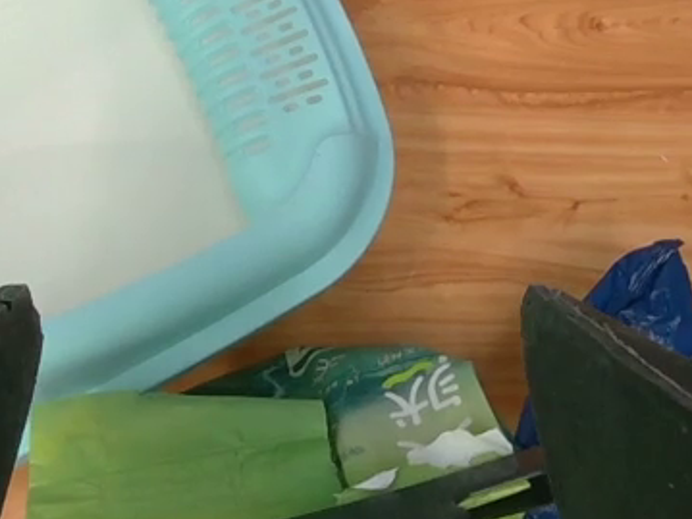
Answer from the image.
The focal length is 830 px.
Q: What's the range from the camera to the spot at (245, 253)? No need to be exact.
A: 39 cm.
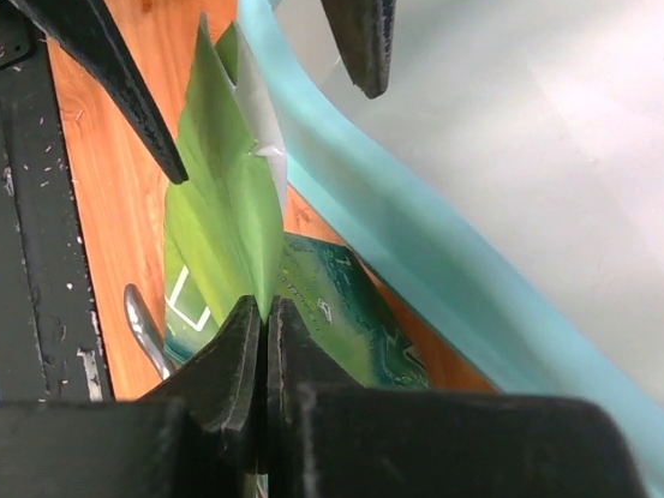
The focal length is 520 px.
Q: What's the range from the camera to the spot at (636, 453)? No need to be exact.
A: 27 cm.
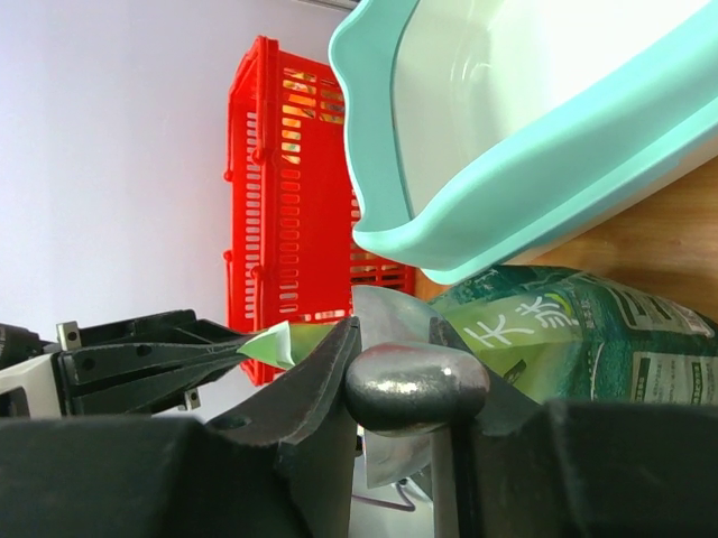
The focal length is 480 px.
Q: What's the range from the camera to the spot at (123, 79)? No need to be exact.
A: 87 cm.
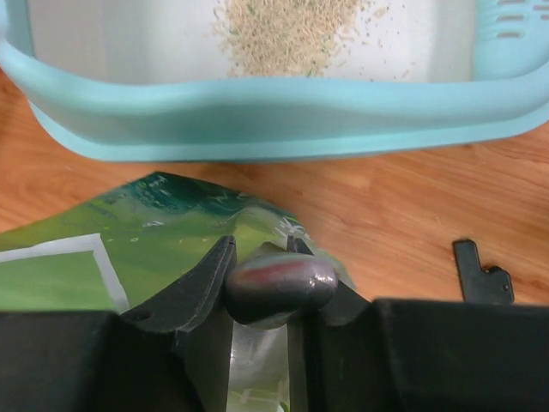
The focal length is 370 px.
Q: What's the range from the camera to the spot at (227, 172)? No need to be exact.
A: 39 cm.
